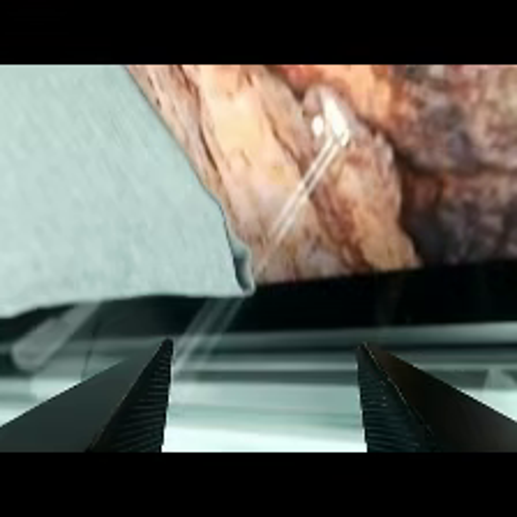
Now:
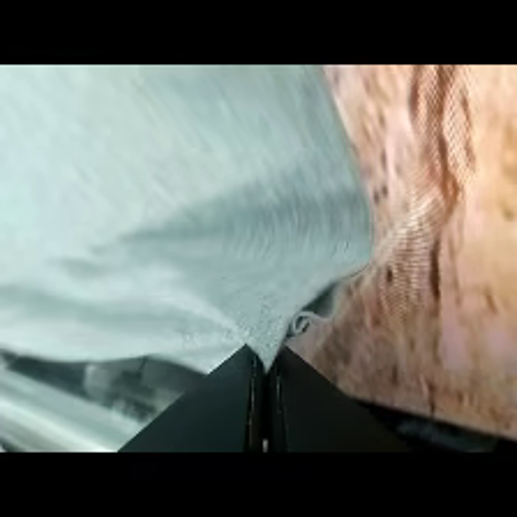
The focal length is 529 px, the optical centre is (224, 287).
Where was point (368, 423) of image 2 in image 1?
on the gripper
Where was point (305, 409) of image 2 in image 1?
on the gripper
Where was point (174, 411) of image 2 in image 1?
on the gripper
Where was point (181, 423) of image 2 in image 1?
on the gripper
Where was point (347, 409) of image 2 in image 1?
on the gripper
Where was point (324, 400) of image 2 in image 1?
on the gripper
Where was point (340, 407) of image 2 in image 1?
on the gripper
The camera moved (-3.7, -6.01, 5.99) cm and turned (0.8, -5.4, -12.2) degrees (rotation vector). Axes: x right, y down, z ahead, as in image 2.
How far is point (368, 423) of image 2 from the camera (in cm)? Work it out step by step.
In image 1: it moves with the camera, so can't triangulate
Estimated depth ≈ 11.5 cm
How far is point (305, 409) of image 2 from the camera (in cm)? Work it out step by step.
In image 1: it moves with the camera, so can't triangulate
Estimated depth ≈ 12.5 cm
